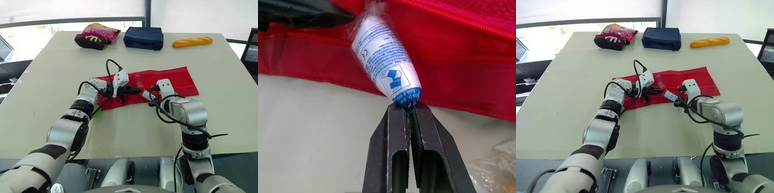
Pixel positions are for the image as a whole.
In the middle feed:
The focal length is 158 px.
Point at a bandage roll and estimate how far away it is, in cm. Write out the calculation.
Pixel: (384, 60)
Edge pixels: (367, 75), (406, 50)
Span in pixels = √((406 - 367)² + (75 - 50)²) = 46 px
Actual span ≈ 2.8 cm
Depth = focal length · actual span / span in pixels = 158 · 2.8 / 46 = 9.6 cm
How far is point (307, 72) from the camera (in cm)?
14.6
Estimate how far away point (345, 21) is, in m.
0.12
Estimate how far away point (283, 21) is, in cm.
11.8
